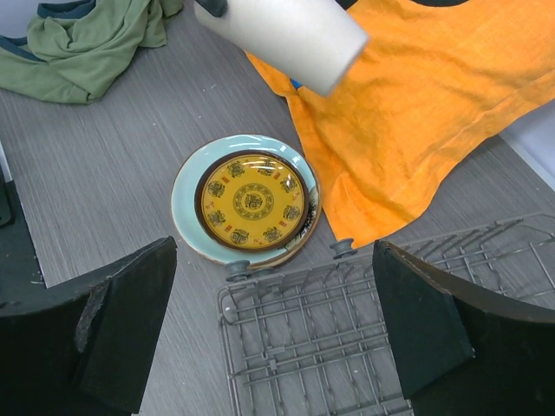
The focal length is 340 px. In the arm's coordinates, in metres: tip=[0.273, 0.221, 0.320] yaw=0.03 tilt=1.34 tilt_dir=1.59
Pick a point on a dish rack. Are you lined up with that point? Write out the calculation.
Dish rack: at (307, 351)
Going straight down, the gripper lands at: (263, 330)
Error right in the picture ≈ 0.054 m
Error up in the picture ≈ -0.024 m
Picture right, in the arm's axes = (cos(yaw), sin(yaw)) = (cos(0.03), sin(0.03)) = (1.000, 0.030)
Picture up, in the arm's axes = (-sin(yaw), cos(yaw)) = (-0.030, 1.000)
Move = error right * picture right + error up * picture up = 0.054 * (1.000, 0.030) + (-0.024) * (-0.030, 1.000) = (0.055, -0.022) m
New position = tip + move = (0.273, 0.221) + (0.055, -0.022) = (0.328, 0.199) m
Distance to move = sqrt(0.055^2 + (-0.022)^2) = 0.059 m
Lined up (within 0.02 m)? 0.059 >= 0.02, so no
